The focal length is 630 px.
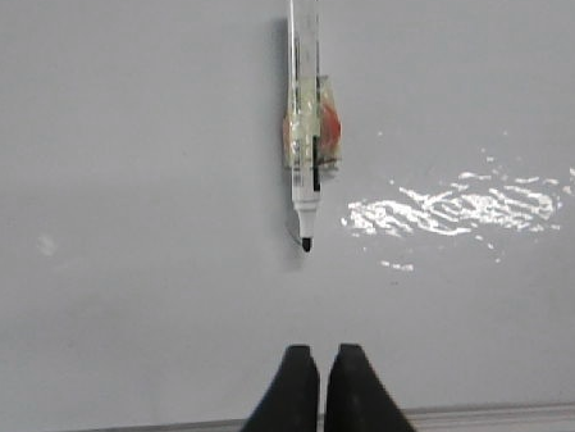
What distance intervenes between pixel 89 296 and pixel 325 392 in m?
0.13

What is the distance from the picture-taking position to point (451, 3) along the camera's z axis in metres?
0.33

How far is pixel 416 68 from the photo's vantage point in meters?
0.33

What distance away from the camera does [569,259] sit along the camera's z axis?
1.078 ft

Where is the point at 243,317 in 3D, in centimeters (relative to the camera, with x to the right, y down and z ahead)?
(-2.2, 5.2, 33.0)

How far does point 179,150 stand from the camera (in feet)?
1.09

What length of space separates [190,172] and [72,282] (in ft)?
0.27

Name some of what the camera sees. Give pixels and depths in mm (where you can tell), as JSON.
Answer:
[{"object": "board", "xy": [108, 122], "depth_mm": 333}, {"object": "clear-bodied black marker", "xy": [301, 122]}]

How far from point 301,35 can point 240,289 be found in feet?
0.43

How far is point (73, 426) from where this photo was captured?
0.33 meters

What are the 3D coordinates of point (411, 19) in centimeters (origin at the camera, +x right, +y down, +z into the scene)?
(6.6, -10.4, 33.2)

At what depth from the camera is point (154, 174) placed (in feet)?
1.09

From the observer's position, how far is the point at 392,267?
1.080 ft

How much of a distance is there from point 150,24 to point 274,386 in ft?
0.92

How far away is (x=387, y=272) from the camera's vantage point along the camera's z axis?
329mm
